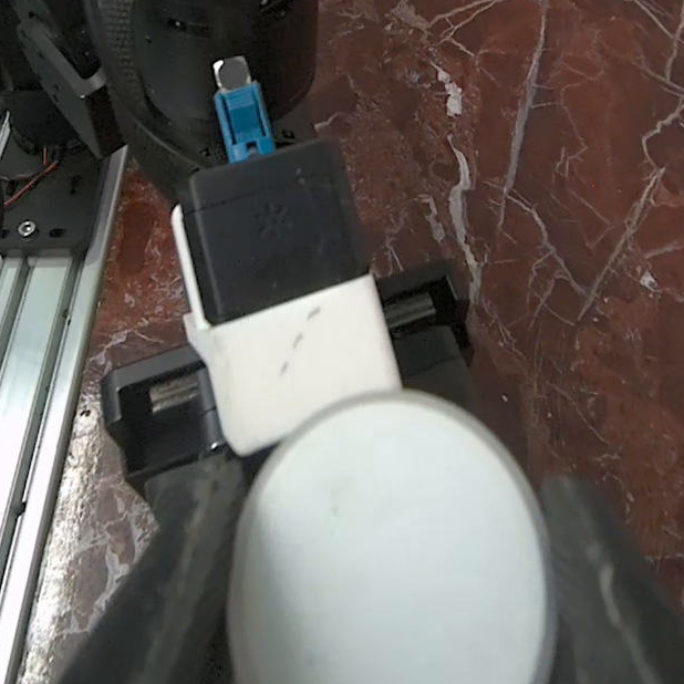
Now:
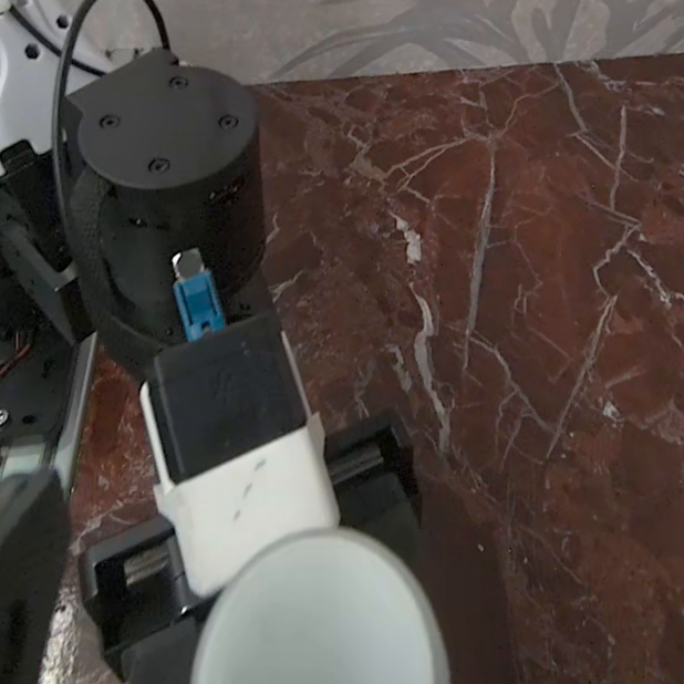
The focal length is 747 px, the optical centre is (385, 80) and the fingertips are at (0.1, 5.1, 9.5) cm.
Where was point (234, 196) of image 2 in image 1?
[287, 5]
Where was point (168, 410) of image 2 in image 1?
[205, 240]
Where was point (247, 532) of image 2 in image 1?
[298, 387]
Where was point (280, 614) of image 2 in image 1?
[355, 488]
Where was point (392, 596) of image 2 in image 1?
[491, 482]
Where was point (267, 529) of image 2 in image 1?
[323, 386]
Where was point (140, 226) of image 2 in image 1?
[178, 29]
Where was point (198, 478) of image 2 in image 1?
[240, 321]
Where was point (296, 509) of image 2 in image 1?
[356, 367]
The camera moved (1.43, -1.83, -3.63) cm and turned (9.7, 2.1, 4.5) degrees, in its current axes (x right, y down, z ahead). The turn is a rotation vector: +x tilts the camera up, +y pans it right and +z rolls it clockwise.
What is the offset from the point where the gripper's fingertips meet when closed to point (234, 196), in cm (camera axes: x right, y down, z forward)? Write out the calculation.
Match in image 1: (287, 5)
Lens distortion: small, but non-square pixels can throw off triangulation
Depth ≈ 24.1 cm
Right of the camera ≈ -4.9 cm
Down from the camera ≈ 3.5 cm
Offset = (right, down, depth) − fingertips = (-4.9, 3.5, 24.1) − (0.1, 5.1, 9.5) = (-5.0, -1.6, 14.6) cm
Between the fingers? no
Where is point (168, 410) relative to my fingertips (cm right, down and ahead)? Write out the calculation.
Match in image 1: (205, 240)
Lens distortion: small, but non-square pixels can throw off triangulation
Depth ≈ 15.9 cm
Right of the camera ≈ -4.6 cm
Down from the camera ≈ 6.5 cm
Offset = (right, down, depth) − fingertips = (-4.6, 6.5, 15.9) − (0.1, 5.1, 9.5) = (-4.7, 1.4, 6.4) cm
Between the fingers? no
